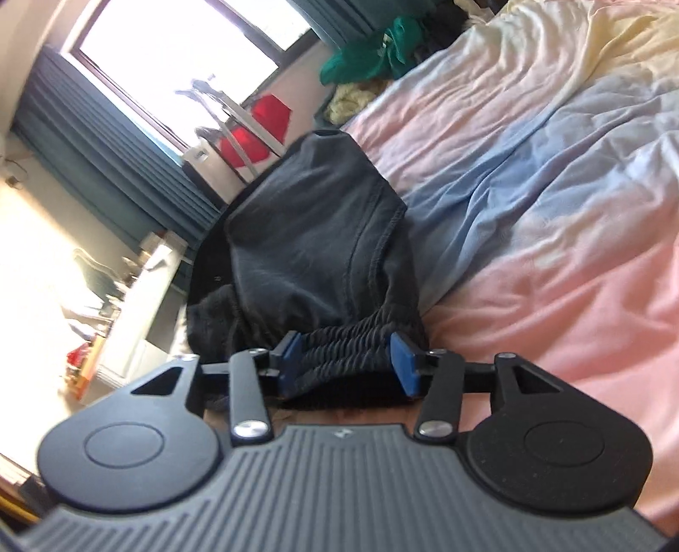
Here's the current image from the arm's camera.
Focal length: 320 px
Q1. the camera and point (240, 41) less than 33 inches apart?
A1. No

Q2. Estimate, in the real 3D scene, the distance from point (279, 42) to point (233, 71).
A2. 13.8 inches

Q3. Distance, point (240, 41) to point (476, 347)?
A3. 83.3 inches

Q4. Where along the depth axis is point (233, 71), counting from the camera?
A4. 65.4 inches

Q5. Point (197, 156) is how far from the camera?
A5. 47.2 inches

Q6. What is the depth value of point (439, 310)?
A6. 10.3 inches

